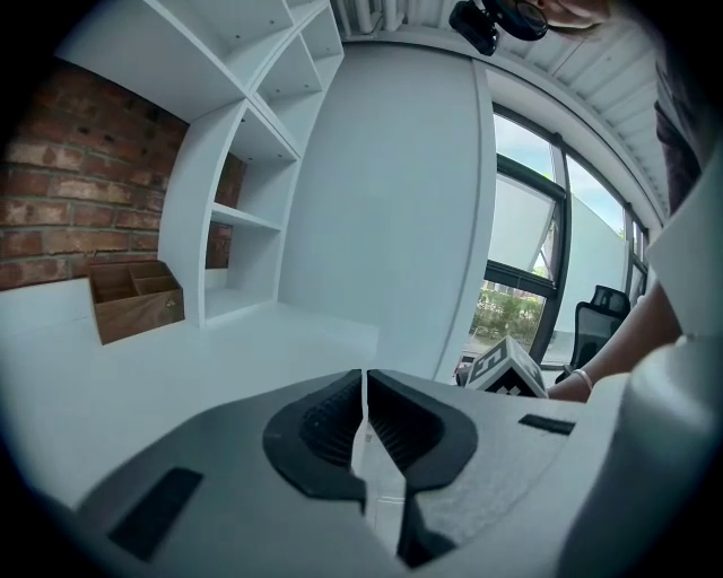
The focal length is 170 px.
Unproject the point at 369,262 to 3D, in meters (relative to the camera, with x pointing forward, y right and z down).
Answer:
(0.810, 0.029, -0.119)

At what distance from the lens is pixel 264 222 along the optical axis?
0.423 m

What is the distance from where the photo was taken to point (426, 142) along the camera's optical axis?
0.708 m

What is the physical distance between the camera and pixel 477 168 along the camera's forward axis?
2.294ft

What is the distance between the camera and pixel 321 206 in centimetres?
80.0

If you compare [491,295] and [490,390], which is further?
[491,295]

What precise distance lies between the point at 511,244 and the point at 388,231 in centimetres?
102.6

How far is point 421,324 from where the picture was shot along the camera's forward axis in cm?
82.1

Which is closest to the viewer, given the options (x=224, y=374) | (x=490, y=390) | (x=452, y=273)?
(x=490, y=390)

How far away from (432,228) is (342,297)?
0.552 meters

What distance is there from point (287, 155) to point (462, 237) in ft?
2.675

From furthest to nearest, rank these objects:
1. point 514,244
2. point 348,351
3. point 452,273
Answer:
point 514,244 → point 452,273 → point 348,351

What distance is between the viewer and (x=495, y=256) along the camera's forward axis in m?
1.049

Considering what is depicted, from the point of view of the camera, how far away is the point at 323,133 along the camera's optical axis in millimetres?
748

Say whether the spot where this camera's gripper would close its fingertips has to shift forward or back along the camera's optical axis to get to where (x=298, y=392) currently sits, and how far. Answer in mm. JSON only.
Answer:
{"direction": "back", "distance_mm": 38}

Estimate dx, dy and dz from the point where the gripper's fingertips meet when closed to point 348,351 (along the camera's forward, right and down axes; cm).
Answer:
(25.8, -4.3, 9.2)

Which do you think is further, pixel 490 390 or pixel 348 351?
pixel 348 351

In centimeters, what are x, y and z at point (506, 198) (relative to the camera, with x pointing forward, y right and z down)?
(99.4, 109.6, -68.7)

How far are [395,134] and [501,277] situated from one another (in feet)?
3.618

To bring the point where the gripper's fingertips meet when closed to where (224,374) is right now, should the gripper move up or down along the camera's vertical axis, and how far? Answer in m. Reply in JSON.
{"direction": "down", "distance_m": 0.078}

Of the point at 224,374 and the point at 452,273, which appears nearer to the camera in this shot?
the point at 224,374

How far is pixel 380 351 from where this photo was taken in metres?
0.859

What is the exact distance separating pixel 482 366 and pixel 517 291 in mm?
1375

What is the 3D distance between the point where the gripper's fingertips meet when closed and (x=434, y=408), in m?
0.056

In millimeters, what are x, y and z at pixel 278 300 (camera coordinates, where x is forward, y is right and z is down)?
(888, -475, 76)

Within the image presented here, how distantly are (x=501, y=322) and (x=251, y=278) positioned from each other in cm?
157.7

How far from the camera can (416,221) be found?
2.514 ft
